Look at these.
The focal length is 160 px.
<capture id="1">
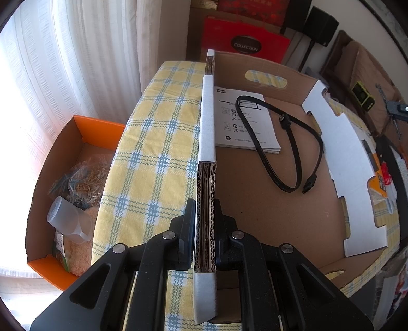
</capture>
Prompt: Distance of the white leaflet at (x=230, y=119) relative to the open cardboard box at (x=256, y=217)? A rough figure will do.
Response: 11 centimetres

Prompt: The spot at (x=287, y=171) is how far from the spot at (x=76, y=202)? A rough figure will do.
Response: 33 centimetres

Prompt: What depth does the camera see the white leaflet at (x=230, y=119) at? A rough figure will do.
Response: 18 centimetres

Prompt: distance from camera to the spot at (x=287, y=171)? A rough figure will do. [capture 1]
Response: 15 centimetres

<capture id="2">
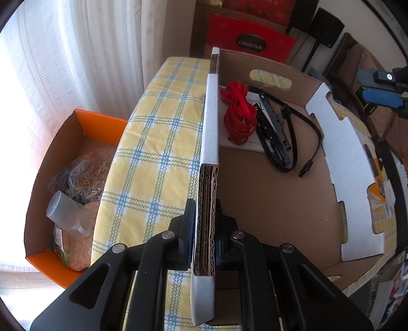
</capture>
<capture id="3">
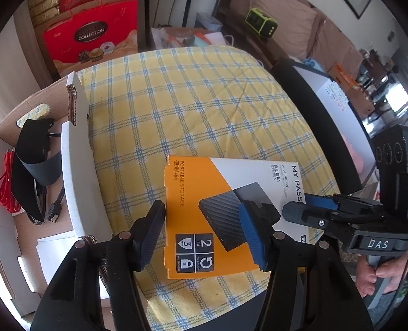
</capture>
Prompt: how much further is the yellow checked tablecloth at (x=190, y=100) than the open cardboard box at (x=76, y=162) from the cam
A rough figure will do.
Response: 11 centimetres

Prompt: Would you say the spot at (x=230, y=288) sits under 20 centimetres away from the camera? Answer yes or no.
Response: yes

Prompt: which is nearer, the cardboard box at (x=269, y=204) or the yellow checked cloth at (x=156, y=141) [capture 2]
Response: the cardboard box

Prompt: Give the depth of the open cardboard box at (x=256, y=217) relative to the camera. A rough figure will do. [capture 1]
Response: 13 centimetres

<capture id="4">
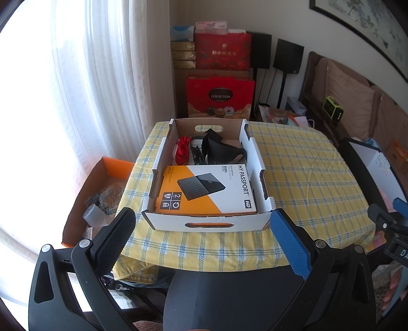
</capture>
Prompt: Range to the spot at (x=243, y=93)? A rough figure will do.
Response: 70 centimetres

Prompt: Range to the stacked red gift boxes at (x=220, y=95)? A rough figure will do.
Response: 72 centimetres

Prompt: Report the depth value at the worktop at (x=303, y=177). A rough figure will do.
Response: 32 centimetres

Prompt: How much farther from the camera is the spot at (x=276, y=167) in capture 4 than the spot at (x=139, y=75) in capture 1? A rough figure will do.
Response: 5 centimetres

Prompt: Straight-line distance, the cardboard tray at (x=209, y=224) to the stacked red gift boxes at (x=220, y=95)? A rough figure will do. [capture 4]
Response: 65 centimetres

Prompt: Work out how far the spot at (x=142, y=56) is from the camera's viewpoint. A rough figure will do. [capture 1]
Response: 24 centimetres

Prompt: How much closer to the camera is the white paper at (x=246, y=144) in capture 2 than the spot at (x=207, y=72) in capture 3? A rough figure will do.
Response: 8 centimetres

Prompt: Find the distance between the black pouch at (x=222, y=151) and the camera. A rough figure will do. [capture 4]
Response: 32 centimetres

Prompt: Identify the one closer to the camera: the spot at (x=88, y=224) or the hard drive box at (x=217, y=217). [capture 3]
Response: the spot at (x=88, y=224)

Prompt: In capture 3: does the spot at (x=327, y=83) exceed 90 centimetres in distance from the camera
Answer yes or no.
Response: no

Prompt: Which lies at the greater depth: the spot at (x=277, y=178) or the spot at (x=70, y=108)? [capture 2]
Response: the spot at (x=70, y=108)

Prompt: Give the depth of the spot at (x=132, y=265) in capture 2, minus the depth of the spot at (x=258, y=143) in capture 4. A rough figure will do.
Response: -34 centimetres

